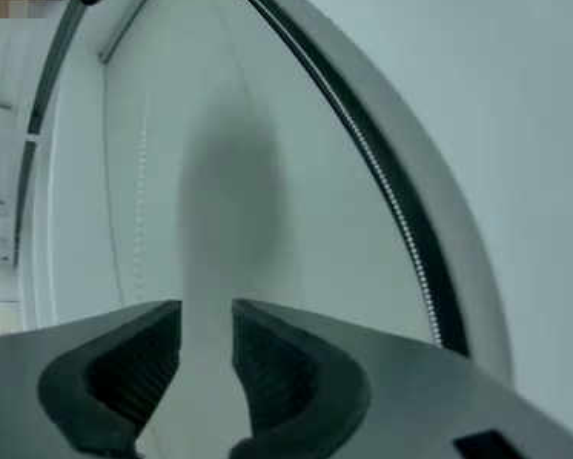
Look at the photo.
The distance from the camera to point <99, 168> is 618mm.
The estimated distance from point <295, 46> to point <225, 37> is 209mm.
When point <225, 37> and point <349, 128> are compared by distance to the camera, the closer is point <349, 128>.
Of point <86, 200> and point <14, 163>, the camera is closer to point <86, 200>.
